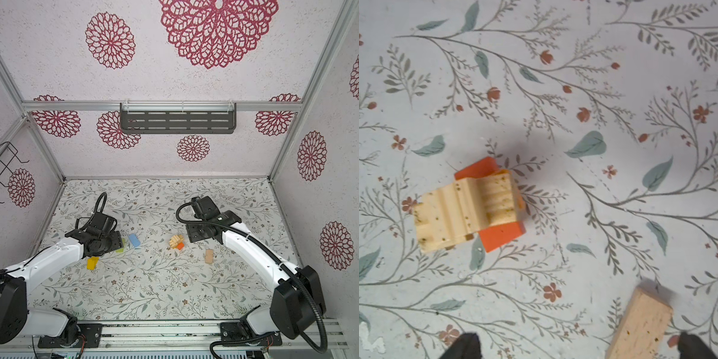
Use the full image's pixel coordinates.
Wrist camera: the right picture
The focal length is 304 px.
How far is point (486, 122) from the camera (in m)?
0.255
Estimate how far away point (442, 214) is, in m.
0.175
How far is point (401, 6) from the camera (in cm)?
26.3
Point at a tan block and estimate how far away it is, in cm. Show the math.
Position in the image: (639, 341)
Edges: (618, 327), (659, 345)
Size in the image = sqrt((659 - 618)^2 + (345 - 327)^2) = 45 px
Actual size: about 3.3 cm
Depth = focal length * actual size / size in the image = 304 * 3.3 / 45 = 22.3 cm
